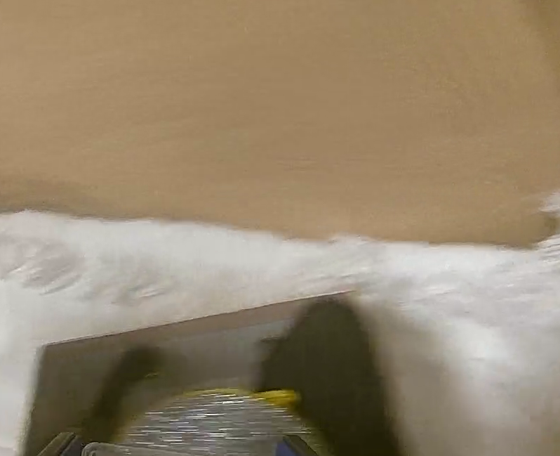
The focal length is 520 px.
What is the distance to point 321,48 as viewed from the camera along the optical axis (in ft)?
0.829

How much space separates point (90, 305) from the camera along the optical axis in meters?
0.322

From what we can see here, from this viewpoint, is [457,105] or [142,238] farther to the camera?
[142,238]

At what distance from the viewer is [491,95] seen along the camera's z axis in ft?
0.828

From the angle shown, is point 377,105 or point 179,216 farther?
point 179,216

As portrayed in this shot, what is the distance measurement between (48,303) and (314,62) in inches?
8.98

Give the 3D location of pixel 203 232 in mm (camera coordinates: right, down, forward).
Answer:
(-48, 3, 329)

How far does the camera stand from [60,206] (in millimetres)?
347

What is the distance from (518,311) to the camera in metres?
0.287

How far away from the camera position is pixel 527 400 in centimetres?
27.2

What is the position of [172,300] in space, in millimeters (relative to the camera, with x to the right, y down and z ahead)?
(-68, 46, 323)

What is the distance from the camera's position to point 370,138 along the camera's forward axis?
0.283 metres

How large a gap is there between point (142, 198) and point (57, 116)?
7.8cm

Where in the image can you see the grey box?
(94, 361)

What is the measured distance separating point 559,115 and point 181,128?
215mm

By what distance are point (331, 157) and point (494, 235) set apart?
11.3 centimetres

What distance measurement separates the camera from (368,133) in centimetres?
28.2
